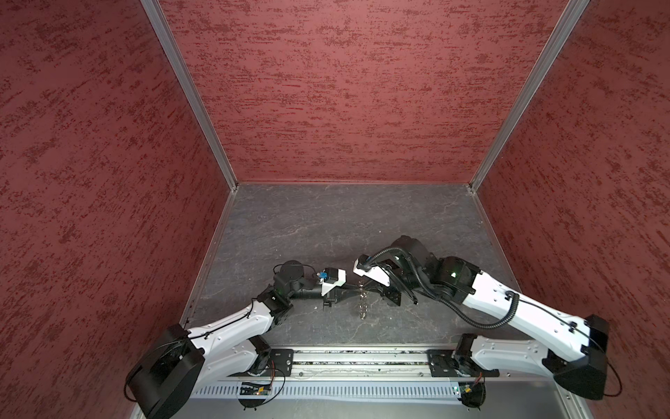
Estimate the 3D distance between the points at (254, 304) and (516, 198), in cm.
101.5
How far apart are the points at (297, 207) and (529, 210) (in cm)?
91.9
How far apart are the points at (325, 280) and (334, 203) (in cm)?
58.6
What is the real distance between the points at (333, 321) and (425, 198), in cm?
69.6
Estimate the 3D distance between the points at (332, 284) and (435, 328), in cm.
43.7
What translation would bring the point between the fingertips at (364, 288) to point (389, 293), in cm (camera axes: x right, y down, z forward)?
5.2, -1.7, -9.0
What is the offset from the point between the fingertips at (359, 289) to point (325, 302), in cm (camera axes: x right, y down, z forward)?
-9.1, 1.3, -5.6
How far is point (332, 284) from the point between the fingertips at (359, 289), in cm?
11.5
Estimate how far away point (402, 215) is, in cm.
112.5
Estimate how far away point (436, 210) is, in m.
1.149
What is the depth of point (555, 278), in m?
0.803
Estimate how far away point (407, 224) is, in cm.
109.6
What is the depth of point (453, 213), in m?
1.136
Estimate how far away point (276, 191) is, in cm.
120.8
